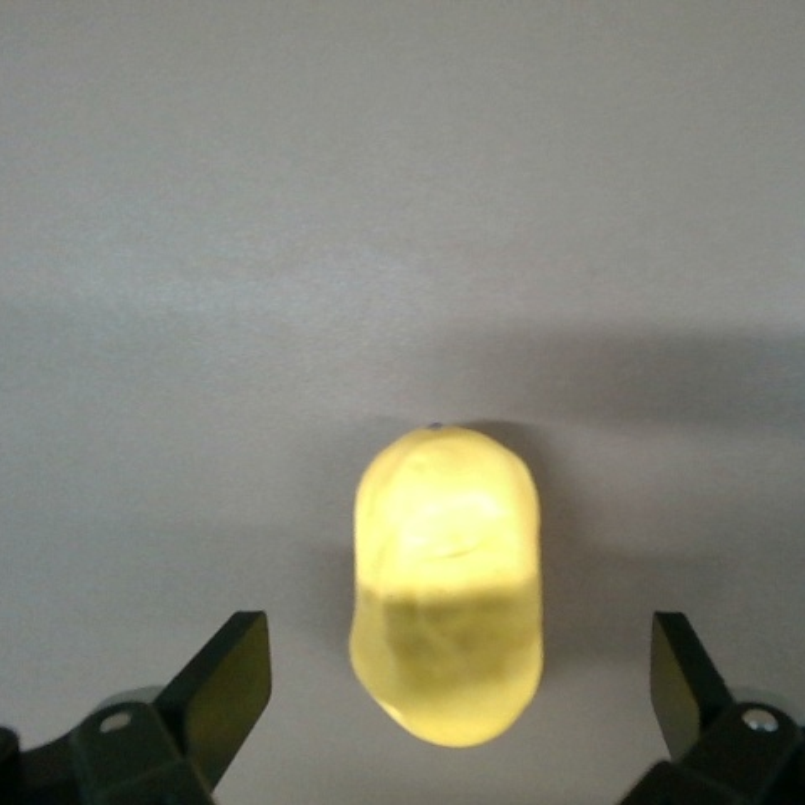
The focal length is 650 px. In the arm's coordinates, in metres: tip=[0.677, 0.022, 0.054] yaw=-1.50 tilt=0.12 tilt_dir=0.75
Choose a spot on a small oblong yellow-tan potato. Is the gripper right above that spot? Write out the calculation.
Small oblong yellow-tan potato: at (448, 581)
Spot straight below the gripper: (460, 655)
Offset right in the picture: about 0.001 m
Offset up in the picture: about 0.024 m
Picture right, in the arm's axes = (cos(yaw), sin(yaw)) = (cos(-1.50), sin(-1.50)) = (0.071, -0.997)
Picture up, in the arm's axes = (-sin(yaw), cos(yaw)) = (0.997, 0.071)
Move = offset right * picture right + offset up * picture up = 0.001 * (0.071, -0.997) + 0.024 * (0.997, 0.071) = (0.024, 0.001) m
Target = tip + move = (0.677, 0.022) + (0.024, 0.001) = (0.701, 0.023) m
Length of the move = sqrt(0.024^2 + 0.001^2) = 0.024 m
Lined up (within 0.02 m)? 0.024 >= 0.02, so no
